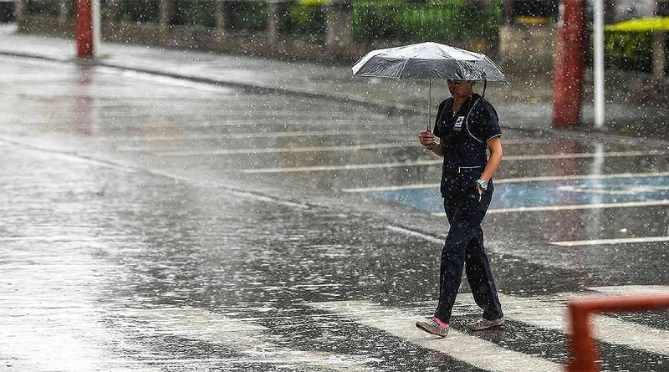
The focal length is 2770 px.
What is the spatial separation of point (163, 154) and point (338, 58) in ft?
94.2

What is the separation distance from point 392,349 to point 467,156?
1.68m

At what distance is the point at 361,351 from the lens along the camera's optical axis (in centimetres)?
1599

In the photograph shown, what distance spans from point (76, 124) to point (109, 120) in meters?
1.54

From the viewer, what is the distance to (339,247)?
23.1 metres

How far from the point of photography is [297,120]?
43.5 metres

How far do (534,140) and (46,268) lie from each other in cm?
1879

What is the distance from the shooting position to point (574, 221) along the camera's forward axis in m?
25.8

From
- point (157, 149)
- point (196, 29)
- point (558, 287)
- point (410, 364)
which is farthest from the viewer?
point (196, 29)

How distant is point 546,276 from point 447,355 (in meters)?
5.04

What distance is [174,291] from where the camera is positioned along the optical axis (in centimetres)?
1944

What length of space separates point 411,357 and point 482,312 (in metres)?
2.37

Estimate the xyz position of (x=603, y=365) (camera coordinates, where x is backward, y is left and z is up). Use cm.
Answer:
(-1522, -147, -99)

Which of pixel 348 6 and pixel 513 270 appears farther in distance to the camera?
pixel 348 6

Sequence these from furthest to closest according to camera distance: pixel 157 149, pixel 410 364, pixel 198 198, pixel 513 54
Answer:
pixel 513 54 → pixel 157 149 → pixel 198 198 → pixel 410 364

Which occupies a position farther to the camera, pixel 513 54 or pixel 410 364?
pixel 513 54

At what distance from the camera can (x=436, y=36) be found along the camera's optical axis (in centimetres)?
6086

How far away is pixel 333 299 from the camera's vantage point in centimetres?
1892

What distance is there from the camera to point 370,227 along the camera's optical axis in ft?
82.1

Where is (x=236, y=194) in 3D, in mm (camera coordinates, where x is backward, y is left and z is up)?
(-28805, 1020, -87)

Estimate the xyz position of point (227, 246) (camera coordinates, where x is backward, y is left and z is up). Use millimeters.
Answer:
(-23059, 893, -501)

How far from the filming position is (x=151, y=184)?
30.0m

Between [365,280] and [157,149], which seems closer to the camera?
[365,280]
